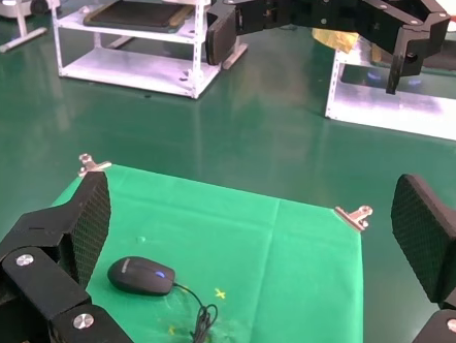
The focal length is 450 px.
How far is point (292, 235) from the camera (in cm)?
85.1
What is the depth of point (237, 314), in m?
0.691
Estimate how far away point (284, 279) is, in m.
0.756
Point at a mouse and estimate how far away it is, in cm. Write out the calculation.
Pixel: (139, 275)
Edge pixels: (137, 293), (145, 258)
Size in the image = sqrt((145 - 137)**2 + (293 - 258)**2) = 36 px
Physical size ~ 5.6 cm
Distance = focal length * physical size / size in the image = 450 * 5.6 / 36 = 70.0 cm
